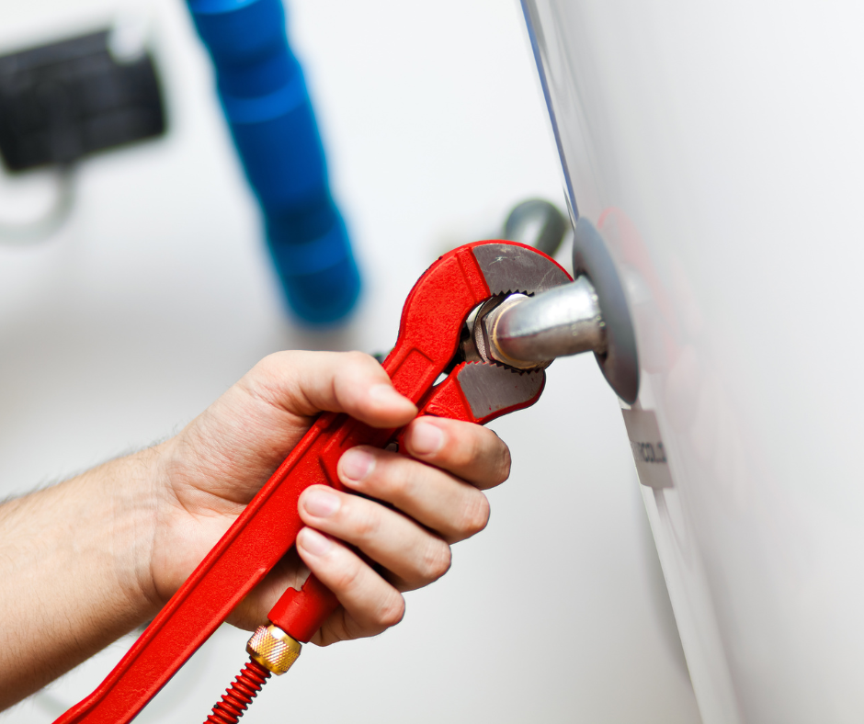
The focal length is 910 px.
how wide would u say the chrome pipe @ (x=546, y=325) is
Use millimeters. 24 mm.
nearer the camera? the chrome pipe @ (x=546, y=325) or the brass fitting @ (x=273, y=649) The chrome pipe.
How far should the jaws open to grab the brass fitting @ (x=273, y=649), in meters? 0.021 m.
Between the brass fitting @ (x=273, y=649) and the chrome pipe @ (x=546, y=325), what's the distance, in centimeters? 18.3 cm.
